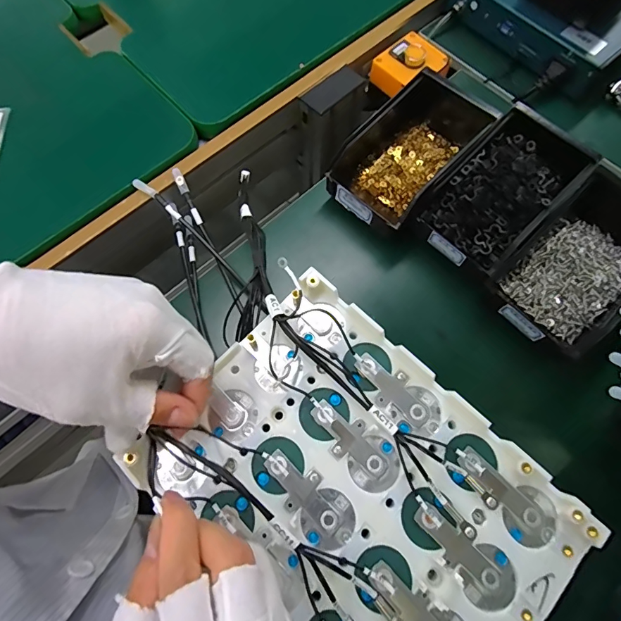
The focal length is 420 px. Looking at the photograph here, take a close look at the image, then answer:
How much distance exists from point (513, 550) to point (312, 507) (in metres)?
0.118

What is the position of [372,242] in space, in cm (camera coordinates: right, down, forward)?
(7.1, -8.0, 48.7)

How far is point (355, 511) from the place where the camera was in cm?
26.6

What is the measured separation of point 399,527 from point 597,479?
264 millimetres

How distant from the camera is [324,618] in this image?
0.246 metres

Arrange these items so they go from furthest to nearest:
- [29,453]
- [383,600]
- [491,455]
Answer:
[29,453] > [491,455] > [383,600]

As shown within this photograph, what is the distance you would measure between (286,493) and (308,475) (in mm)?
16

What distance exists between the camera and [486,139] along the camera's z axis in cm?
43.9

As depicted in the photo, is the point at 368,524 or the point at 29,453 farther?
the point at 29,453

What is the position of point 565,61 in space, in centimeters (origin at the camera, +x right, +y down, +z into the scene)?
(31.6, -30.9, 51.0)

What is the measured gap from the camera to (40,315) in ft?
0.634

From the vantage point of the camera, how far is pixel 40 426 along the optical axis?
731 mm

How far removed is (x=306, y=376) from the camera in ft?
0.954

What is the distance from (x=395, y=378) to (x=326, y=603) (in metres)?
0.133

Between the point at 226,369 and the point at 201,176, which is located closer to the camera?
the point at 226,369

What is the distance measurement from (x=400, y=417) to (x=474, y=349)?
0.724ft

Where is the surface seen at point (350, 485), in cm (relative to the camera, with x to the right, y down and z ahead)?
(2.4, 10.6, 27.0)

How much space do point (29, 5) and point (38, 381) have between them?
652 millimetres

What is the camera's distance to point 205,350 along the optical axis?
0.243 meters

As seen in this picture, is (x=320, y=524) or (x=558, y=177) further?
(x=558, y=177)

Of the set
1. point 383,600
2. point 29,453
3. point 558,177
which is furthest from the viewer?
point 29,453

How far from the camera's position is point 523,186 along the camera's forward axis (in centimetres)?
42.5

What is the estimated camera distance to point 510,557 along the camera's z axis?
260 mm
